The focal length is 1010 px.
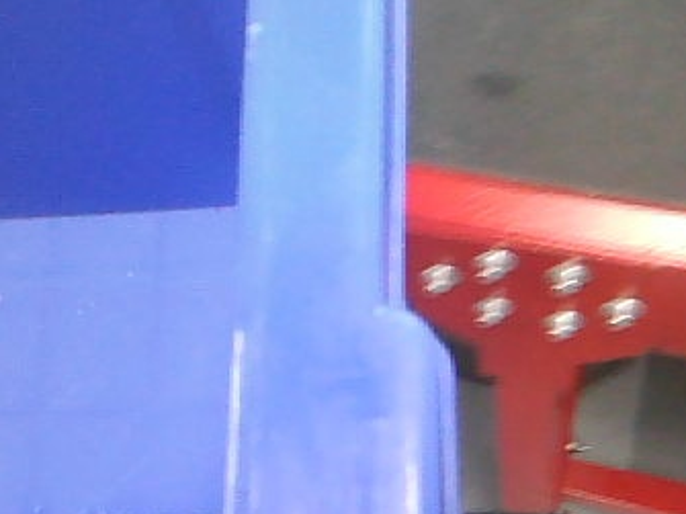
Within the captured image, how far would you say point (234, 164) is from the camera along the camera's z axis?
0.36 metres

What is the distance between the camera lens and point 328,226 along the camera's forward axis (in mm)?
101

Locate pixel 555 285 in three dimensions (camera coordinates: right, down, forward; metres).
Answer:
(0.116, 0.016, 0.556)

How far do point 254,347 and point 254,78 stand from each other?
31mm

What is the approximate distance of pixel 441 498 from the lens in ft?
0.29

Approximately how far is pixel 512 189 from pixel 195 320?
0.28m

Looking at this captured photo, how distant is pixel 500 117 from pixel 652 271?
0.389 ft

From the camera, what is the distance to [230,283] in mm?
348

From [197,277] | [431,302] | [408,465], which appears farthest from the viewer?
[431,302]

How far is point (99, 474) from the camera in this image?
274 millimetres

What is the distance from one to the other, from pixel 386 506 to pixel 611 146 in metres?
0.50

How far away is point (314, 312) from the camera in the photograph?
0.10 metres

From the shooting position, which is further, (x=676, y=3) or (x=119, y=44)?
(x=676, y=3)

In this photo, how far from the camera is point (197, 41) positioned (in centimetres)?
25.0

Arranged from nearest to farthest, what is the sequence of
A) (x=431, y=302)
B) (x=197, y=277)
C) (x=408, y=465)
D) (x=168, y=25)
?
(x=408, y=465) < (x=168, y=25) < (x=197, y=277) < (x=431, y=302)

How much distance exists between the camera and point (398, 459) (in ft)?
0.29

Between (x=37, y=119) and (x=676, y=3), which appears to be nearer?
(x=37, y=119)

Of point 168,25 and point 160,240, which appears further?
point 160,240

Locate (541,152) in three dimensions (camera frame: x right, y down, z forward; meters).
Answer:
(0.108, -0.057, 0.561)

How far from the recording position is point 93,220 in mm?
307

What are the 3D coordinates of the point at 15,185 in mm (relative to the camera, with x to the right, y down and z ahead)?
(-89, -19, 275)

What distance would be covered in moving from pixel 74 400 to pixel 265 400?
0.715 feet

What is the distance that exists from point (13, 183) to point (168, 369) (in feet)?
0.23
